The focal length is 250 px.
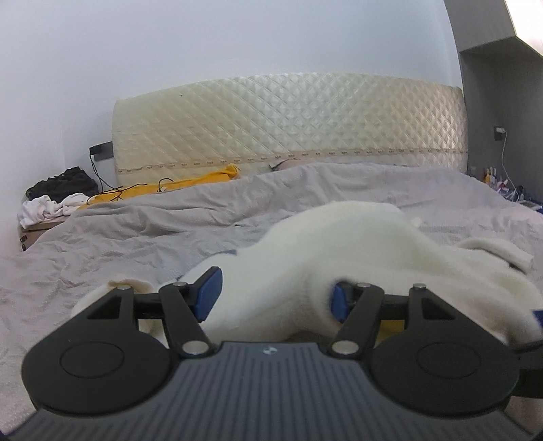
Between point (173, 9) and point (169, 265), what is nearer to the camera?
point (169, 265)

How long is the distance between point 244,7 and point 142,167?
36.62 inches

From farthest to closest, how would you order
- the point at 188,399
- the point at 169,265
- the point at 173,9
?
the point at 173,9
the point at 169,265
the point at 188,399

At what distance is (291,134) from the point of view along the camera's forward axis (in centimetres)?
101.5

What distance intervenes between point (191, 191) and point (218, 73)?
65.0 centimetres

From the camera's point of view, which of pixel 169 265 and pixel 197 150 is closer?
pixel 169 265

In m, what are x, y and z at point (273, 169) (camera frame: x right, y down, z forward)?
(0.004, -0.184, 1.028)

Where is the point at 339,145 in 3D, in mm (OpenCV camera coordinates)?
(286, -290, 1020)

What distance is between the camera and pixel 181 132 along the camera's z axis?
99.9 cm

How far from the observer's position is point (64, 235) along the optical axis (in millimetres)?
575

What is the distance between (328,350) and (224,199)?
694 mm

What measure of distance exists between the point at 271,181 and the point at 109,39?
1273 mm

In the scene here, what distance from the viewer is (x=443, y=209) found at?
0.637 meters

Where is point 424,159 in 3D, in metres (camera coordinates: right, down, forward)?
(0.713, -0.259, 1.020)

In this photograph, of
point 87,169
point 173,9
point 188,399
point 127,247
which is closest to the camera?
point 188,399

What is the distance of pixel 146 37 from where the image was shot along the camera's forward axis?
3.128 feet

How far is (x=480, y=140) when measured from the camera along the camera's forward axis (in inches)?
40.25

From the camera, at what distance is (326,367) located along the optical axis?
52mm

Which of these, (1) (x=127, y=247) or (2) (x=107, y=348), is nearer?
(2) (x=107, y=348)

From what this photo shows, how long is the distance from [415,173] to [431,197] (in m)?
0.104

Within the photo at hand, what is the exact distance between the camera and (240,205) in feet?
2.376

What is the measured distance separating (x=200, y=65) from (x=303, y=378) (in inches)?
49.64

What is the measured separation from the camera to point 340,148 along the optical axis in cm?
102.1
